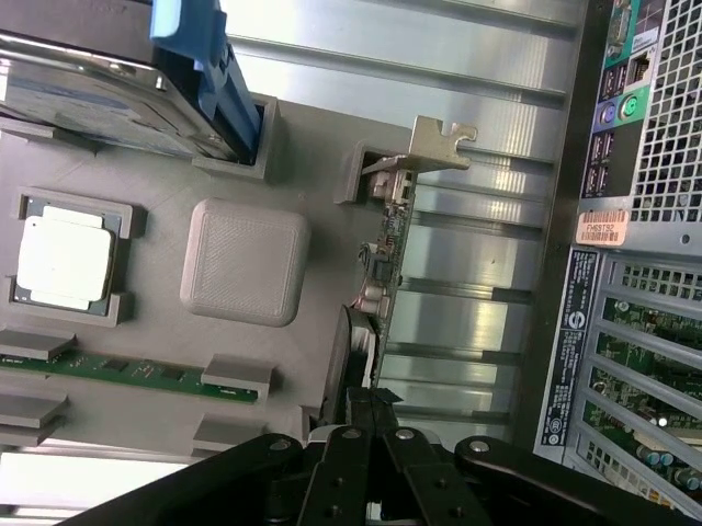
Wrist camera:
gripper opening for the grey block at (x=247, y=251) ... 2.8 cm.
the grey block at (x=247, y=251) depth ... 10.4 cm.
